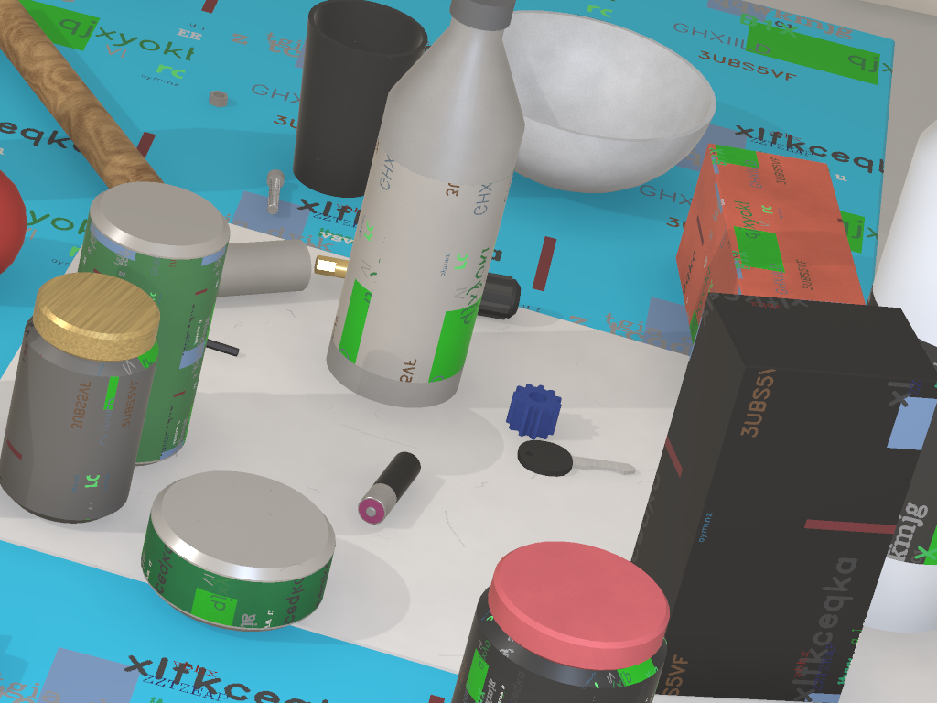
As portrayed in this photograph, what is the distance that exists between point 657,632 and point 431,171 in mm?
329

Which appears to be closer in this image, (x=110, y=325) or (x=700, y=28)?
(x=110, y=325)

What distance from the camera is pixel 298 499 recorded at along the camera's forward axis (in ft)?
5.92

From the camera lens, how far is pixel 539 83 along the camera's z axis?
2.27m

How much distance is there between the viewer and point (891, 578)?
1871 mm

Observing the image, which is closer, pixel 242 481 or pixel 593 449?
pixel 242 481

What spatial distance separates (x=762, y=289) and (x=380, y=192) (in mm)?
211

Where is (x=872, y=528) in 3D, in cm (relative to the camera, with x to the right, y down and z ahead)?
(18.2, 8.0, 177.0)

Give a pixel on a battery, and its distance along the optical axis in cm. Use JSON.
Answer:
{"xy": [389, 488], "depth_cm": 187.1}

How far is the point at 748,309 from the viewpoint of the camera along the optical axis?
1750 mm

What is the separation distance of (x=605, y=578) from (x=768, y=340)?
0.13m

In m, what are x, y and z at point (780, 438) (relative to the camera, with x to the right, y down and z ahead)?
(0.137, 0.038, 1.732)

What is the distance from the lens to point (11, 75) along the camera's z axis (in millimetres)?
2178

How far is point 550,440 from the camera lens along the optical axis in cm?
196.8

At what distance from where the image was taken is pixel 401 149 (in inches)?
74.86

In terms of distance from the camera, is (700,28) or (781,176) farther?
(700,28)

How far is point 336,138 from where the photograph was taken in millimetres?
2119

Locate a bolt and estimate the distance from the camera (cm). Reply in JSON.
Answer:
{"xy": [274, 187], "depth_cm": 211.9}

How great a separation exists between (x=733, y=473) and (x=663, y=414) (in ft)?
0.92
